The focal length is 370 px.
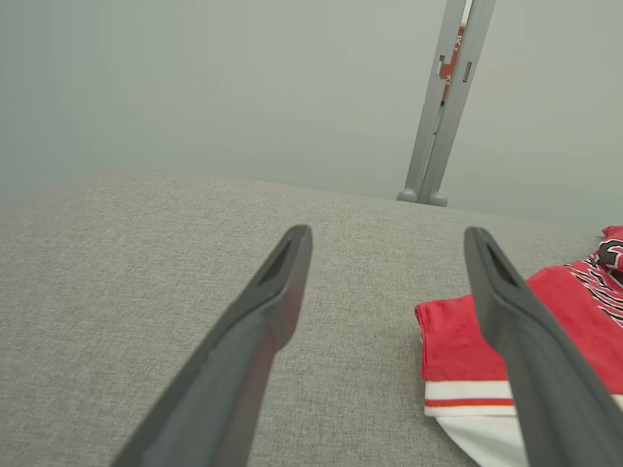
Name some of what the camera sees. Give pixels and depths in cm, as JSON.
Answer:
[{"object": "metal post", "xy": [448, 79], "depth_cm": 61.6}]

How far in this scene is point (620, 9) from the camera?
1.678 feet

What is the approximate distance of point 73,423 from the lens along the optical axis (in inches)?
7.65

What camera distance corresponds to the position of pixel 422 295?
27.3 centimetres

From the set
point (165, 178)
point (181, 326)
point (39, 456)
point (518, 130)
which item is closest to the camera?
point (39, 456)

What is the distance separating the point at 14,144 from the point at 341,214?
0.73 m

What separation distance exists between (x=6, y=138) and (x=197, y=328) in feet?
2.52

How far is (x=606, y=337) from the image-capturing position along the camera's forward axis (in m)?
0.20

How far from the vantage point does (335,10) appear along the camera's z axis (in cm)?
58.2

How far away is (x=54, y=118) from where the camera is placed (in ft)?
2.43

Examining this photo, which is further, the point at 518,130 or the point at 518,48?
the point at 518,130

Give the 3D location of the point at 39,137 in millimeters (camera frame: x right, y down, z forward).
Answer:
(-505, -182, 763)

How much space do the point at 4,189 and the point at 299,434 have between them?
0.91 m

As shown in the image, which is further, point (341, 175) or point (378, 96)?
point (341, 175)

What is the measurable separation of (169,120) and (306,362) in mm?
626

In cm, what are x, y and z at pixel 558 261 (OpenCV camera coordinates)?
(24.0, 2.8, 32.5)

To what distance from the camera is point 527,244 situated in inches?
13.88

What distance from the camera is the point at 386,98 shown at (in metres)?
0.65
